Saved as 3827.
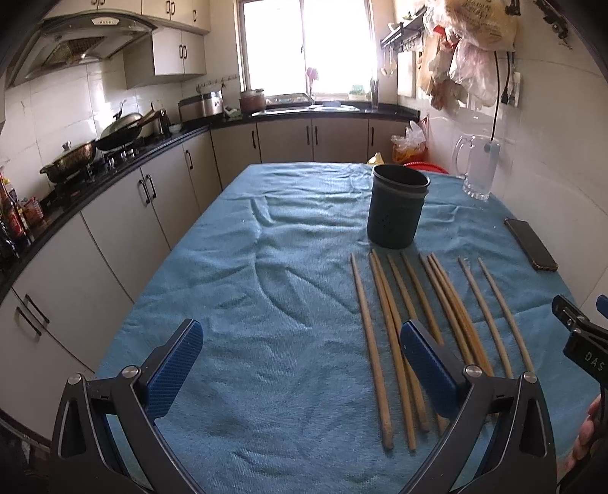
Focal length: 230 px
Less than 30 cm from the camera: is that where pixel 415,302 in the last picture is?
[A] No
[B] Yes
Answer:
[B] Yes
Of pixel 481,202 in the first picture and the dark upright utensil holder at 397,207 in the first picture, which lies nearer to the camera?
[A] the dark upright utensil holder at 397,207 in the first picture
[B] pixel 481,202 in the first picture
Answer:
[A] the dark upright utensil holder at 397,207 in the first picture
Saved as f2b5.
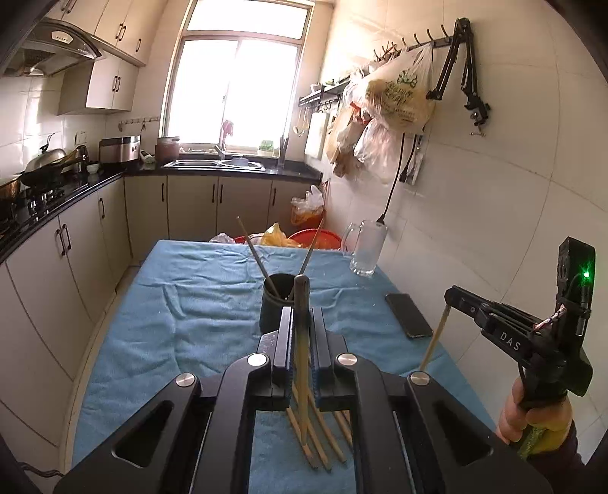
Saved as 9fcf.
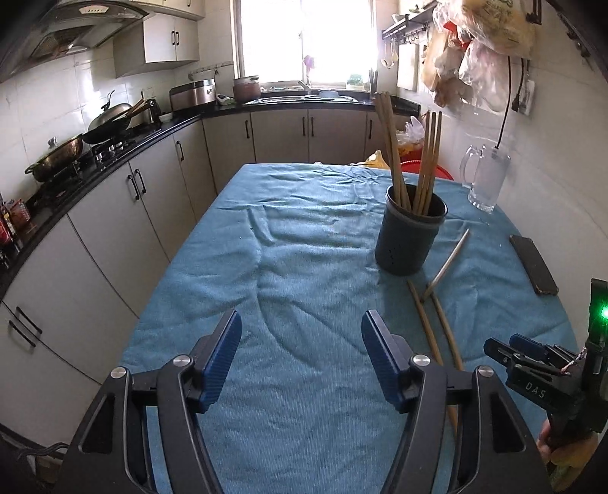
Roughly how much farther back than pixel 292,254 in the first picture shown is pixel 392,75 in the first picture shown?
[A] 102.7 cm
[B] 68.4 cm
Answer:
[A] 102.7 cm
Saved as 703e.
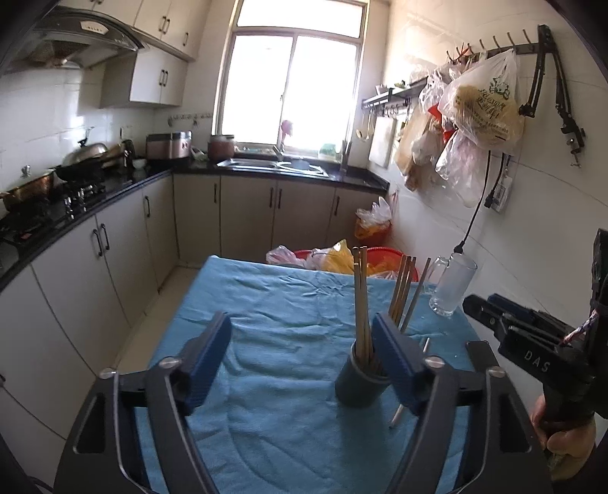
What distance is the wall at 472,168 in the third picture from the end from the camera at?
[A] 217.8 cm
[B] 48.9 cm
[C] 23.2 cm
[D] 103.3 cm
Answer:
[B] 48.9 cm
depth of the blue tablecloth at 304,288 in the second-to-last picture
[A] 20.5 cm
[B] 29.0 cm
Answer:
[B] 29.0 cm
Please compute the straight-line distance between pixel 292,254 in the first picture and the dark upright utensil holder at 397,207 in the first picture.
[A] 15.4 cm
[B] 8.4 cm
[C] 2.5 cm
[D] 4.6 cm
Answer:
[A] 15.4 cm
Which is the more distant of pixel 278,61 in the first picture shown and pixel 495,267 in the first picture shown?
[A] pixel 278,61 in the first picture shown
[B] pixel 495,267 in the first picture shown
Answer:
[A] pixel 278,61 in the first picture shown
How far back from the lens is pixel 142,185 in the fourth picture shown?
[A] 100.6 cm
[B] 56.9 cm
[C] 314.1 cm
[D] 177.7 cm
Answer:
[A] 100.6 cm
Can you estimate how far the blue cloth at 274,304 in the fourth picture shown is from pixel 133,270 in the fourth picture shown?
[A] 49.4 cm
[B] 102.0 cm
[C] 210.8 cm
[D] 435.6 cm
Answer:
[B] 102.0 cm
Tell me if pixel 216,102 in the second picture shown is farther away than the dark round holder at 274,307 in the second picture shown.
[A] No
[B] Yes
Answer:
[B] Yes
